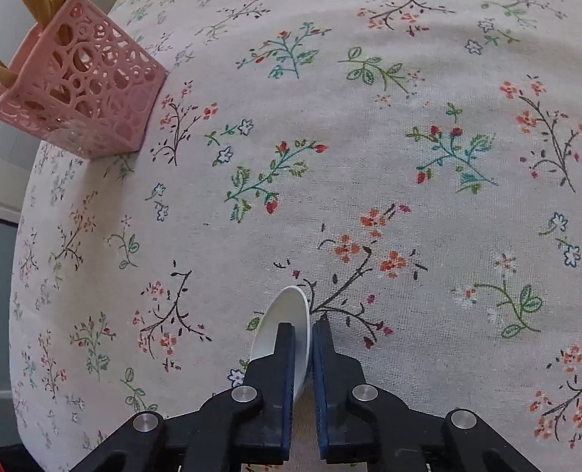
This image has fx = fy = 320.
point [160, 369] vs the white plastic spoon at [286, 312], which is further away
Point [160, 369] is further away.
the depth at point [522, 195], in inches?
About 4.0 inches from the camera.
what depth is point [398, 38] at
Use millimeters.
Roughly 135 millimeters from the viewpoint.
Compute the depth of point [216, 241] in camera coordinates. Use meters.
Estimated at 0.146 meters.
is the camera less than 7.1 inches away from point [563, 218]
Yes.
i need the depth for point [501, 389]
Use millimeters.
Its depth is about 91 millimeters.
